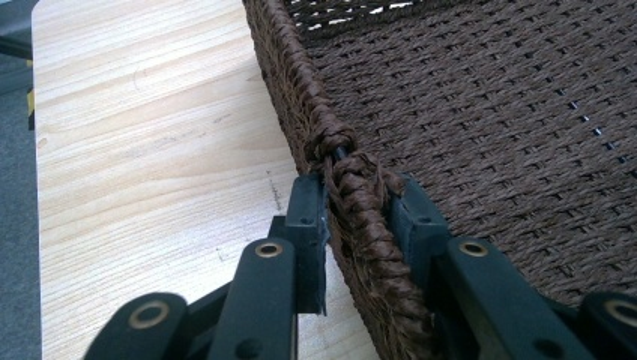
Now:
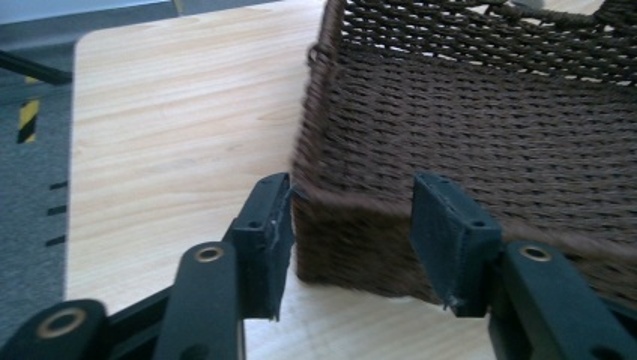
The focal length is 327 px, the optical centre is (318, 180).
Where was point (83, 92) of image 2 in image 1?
[44, 68]
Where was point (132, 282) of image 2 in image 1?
[115, 291]
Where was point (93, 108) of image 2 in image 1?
[57, 86]
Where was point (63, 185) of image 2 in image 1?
hidden
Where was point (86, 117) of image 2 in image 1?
[49, 98]
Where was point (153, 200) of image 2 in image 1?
[132, 190]
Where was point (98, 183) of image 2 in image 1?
[68, 176]
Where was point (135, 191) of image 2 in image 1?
[111, 181]
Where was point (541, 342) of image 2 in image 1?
on the gripper
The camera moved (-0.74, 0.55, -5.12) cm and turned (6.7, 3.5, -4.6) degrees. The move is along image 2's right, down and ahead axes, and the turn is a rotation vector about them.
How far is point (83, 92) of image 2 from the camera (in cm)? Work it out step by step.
Match in image 1: (44, 68)
Lens distortion: small
With the camera's turn undone = (44, 68) rotated by (-6.7, -3.5, 4.6) degrees = (28, 82)
Parallax in x = 28 - 83 = -55 px
Pixels from centre = 28 - 318 = -290 px
Depth = (focal length * move right - pixels from centre * move ahead) / parallax = (327 * (-0.74) - (-290) * (-5.12)) / (-55) = (-241.98 - 1484.8) / (-55) = -1726.78 / (-55) = 31.4 cm
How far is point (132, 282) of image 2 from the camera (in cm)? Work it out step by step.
Match in image 1: (115, 291)
Lens distortion: small
With the camera's turn undone = (115, 291) rotated by (-6.7, -3.5, 4.6) degrees = (65, 322)
Parallax in x = 65 - 132 = -67 px
Pixels from centre = 65 - 318 = -253 px
Depth = (focal length * move right - pixels from centre * move ahead) / parallax = (327 * (-0.74) - (-253) * (-5.12)) / (-67) = (-241.98 - 1295.36) / (-67) = -1537.34 / (-67) = 22.9 cm
